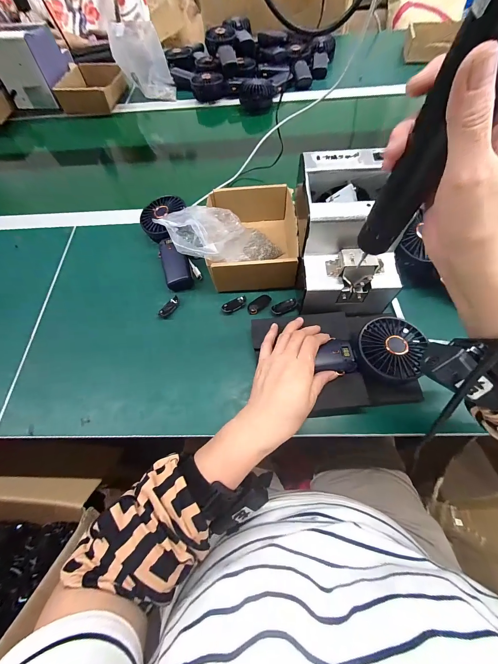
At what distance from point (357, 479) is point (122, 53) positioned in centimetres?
115.7

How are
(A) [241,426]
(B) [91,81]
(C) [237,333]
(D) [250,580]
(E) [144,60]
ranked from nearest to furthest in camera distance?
(D) [250,580] < (A) [241,426] < (C) [237,333] < (E) [144,60] < (B) [91,81]

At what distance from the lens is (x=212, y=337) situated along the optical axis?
1.361 feet

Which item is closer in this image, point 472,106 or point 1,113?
point 472,106

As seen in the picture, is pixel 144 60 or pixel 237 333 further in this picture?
pixel 144 60

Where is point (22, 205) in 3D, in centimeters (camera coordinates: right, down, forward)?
(-79.0, -44.2, 93.1)

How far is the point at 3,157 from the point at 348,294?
1.099 meters

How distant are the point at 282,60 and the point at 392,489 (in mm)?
1114

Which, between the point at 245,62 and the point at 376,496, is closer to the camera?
the point at 376,496

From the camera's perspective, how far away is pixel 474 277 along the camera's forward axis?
0.194 m

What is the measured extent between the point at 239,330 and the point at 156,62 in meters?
0.807

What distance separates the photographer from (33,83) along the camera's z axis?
719 millimetres

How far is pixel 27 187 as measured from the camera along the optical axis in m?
0.908

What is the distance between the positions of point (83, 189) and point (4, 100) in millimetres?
319

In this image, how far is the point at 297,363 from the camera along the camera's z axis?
30.5cm

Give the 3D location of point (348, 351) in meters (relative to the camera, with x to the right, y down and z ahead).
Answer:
(0.129, 0.025, 0.345)

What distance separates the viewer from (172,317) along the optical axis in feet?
1.452

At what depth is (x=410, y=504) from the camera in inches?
18.37

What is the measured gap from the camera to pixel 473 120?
14.5cm

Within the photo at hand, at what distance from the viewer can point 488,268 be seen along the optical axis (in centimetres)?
18.4

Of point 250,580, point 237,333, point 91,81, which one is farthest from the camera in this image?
point 91,81

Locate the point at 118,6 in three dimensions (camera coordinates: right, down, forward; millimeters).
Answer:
(-466, -1166, 956)

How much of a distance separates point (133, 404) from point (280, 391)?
0.228 metres
